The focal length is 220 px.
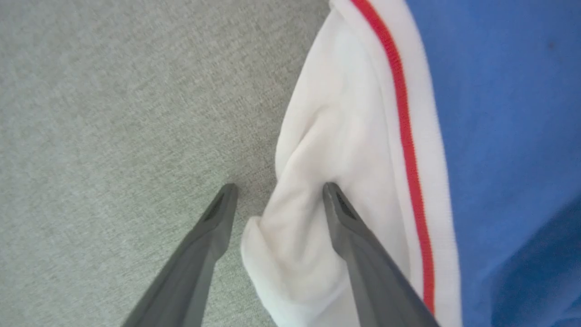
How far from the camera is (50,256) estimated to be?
0.340 ft

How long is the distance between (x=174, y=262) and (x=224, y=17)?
9.7cm

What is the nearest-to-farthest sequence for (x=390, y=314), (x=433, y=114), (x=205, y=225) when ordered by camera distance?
(x=390, y=314), (x=205, y=225), (x=433, y=114)

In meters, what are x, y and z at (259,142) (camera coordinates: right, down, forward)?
(-0.013, -0.013, 0.098)

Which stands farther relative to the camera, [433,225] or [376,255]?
[433,225]

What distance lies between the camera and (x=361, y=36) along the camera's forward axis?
0.094 m

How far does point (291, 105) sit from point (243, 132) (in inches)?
0.95

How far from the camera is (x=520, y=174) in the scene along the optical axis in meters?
0.100

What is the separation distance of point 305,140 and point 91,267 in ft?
0.395

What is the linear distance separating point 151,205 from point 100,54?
0.233 feet

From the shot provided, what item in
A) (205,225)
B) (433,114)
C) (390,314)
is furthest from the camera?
(433,114)

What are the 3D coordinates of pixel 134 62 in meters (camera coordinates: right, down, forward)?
(-0.068, -0.048, 0.094)

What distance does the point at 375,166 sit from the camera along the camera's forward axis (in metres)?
0.103

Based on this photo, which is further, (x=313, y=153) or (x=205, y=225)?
(x=313, y=153)

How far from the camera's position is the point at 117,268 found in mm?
104

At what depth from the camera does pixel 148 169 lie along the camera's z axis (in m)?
0.098

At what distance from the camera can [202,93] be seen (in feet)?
0.313

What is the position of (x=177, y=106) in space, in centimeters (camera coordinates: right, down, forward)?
(-4.9, -2.9, 9.6)

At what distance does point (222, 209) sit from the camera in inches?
3.35

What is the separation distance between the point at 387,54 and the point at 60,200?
164mm

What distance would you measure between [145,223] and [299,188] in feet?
0.238

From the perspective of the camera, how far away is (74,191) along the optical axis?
10.0 cm

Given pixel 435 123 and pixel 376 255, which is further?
pixel 435 123
